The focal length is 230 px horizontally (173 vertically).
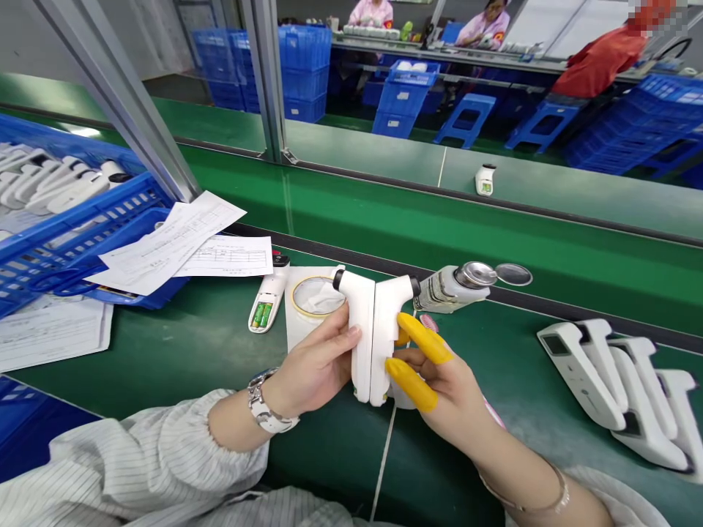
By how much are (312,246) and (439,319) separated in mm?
264

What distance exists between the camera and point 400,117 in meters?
2.315

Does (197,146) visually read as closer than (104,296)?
No

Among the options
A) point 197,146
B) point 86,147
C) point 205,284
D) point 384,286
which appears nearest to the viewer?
point 384,286

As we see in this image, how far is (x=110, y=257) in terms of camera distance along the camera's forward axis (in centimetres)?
28.9

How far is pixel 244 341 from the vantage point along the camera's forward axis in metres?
0.296

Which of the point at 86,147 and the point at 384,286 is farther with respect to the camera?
the point at 86,147

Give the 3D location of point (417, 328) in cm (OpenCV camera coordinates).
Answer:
(5.5, 7.5, 20.6)

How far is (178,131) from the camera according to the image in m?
0.639

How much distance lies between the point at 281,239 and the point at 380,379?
34.0 centimetres

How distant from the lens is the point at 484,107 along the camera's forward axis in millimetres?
2240

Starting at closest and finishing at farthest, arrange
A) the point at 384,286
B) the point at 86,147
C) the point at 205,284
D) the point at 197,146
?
the point at 384,286
the point at 205,284
the point at 86,147
the point at 197,146

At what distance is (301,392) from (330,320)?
79mm

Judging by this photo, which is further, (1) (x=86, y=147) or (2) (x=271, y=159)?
(2) (x=271, y=159)

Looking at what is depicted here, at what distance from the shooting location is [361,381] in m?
0.194

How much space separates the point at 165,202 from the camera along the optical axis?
0.386 meters

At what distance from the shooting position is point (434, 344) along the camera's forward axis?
7.93 inches

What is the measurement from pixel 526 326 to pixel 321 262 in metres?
0.344

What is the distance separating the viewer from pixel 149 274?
269 mm

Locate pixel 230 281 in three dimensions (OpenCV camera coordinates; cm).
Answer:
(-19.2, 3.8, 33.9)

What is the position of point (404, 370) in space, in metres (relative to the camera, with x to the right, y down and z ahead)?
(0.040, 0.112, 0.187)

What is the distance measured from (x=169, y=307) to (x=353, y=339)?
294 millimetres

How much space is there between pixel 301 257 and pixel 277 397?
0.272m
